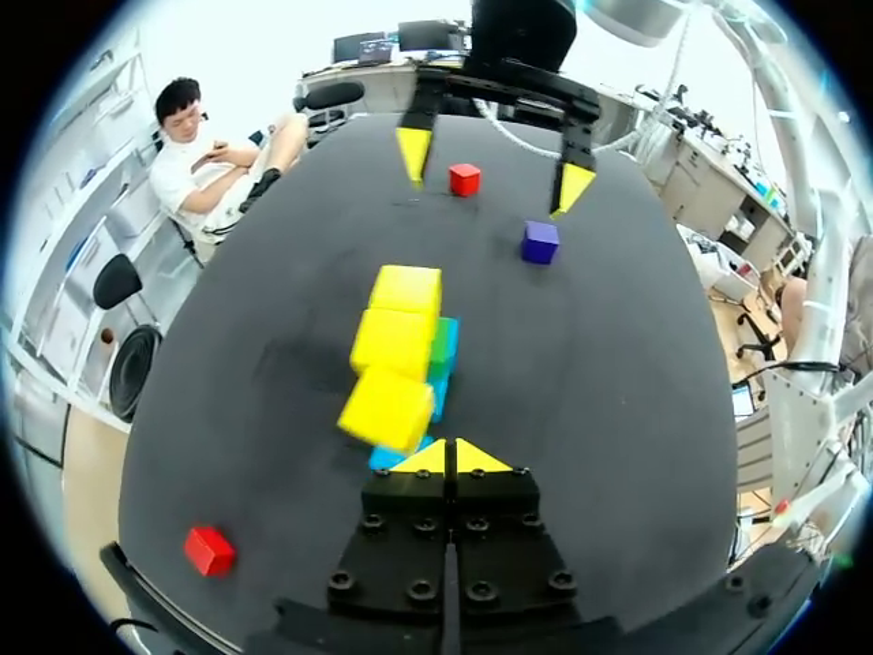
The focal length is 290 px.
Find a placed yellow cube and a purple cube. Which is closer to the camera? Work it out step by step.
Placed yellow cube: at (392, 340), depth ≈ 13.6 cm
Purple cube: at (540, 242), depth ≈ 26.0 cm
Compare the depths: 13.6 < 26.0
Answer: placed yellow cube
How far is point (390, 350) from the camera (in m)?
0.13
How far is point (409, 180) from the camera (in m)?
0.36
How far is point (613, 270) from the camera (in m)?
0.29
